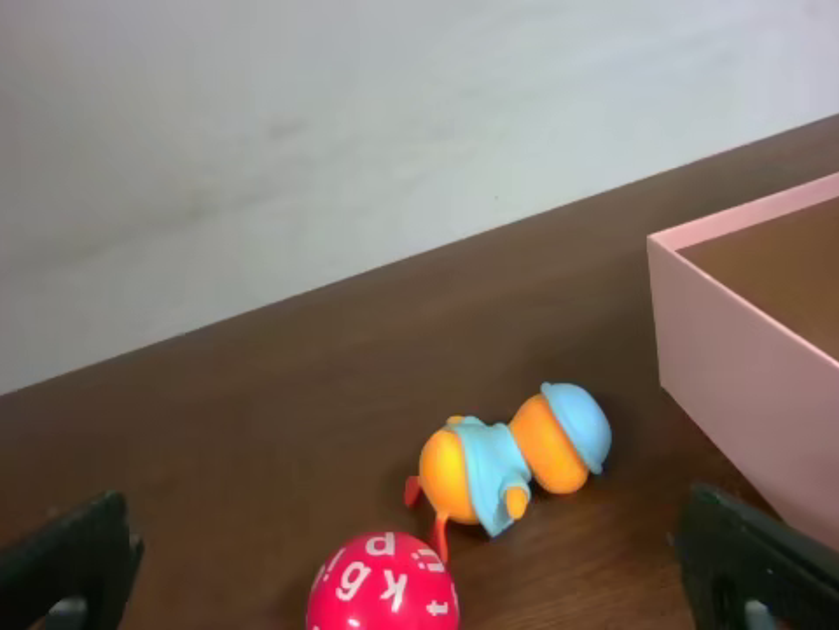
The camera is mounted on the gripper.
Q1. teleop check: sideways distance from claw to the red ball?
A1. Left: 0.4 inches.

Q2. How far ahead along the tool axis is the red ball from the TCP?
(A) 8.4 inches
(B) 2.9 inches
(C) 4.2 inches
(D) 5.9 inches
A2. (B) 2.9 inches

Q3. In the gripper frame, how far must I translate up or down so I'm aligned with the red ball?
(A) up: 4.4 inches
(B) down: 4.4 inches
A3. (B) down: 4.4 inches

